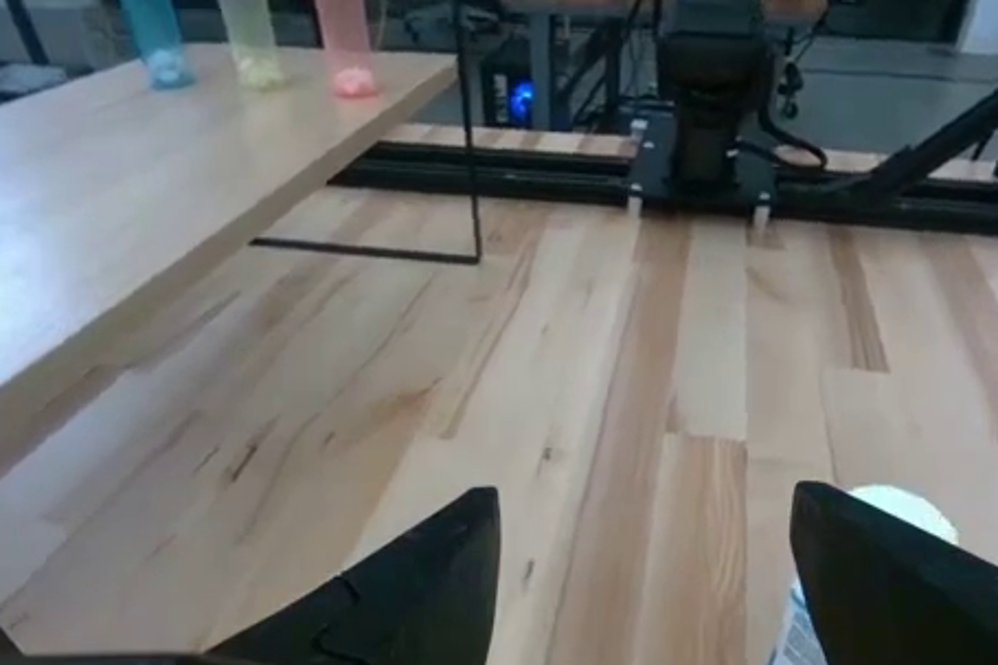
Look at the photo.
Exercise: find the lateral displacement from the fingertips to the small pale-blue-capped bottle located at (169, 58). Answer in millimeters.
left: 235 mm
If we only count the gripper's forward direction, how far is the small pale-blue-capped bottle located at (169, 58) from the fingertips, in millimeters?
325 mm
vertical gripper-frame offset to the small pale-blue-capped bottle located at (169, 58), in millimeters?
up: 96 mm
